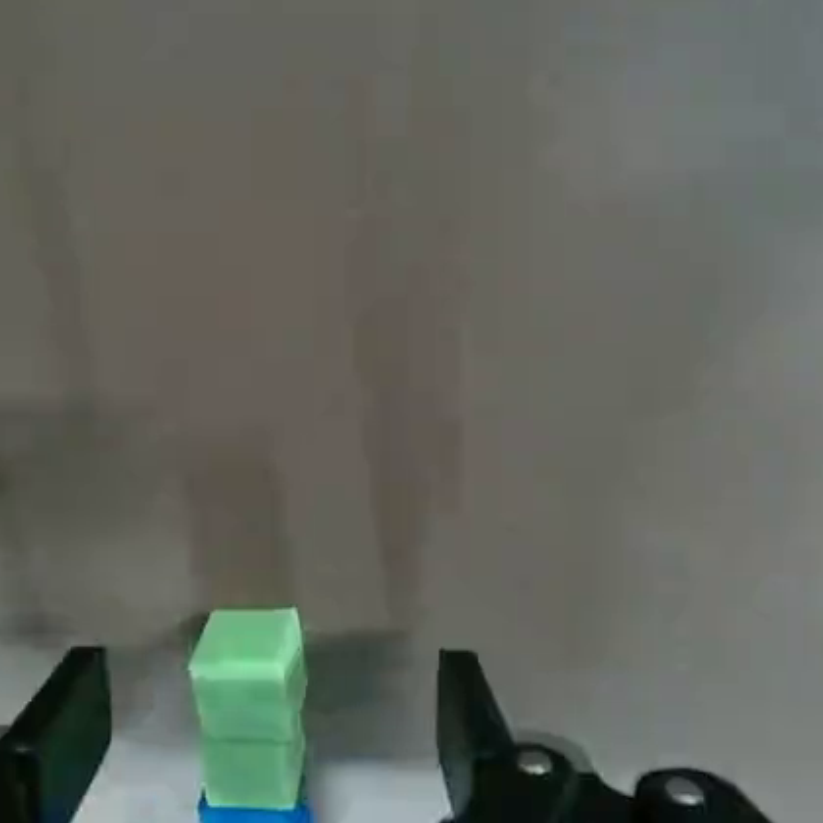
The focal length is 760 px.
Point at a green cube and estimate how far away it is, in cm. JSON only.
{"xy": [245, 665], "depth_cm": 14.8}
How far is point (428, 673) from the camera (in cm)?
16.8
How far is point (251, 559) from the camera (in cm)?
16.3
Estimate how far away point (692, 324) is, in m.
0.135
